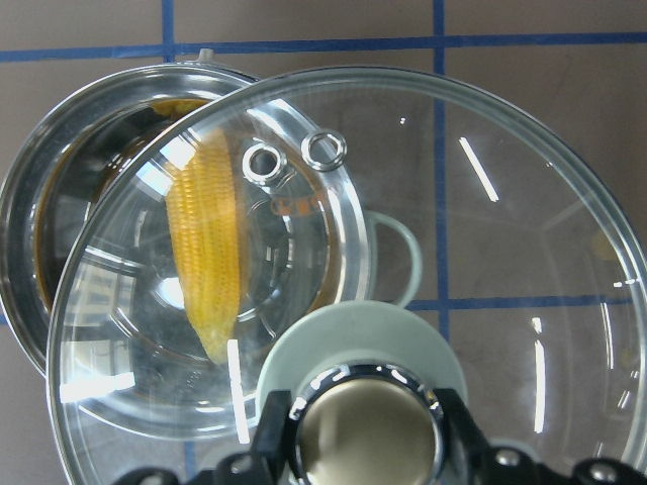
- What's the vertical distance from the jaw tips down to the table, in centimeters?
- 27.4 centimetres.
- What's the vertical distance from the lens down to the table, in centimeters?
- 42.9 centimetres.
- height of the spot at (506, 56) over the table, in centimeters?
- 0.0 centimetres.
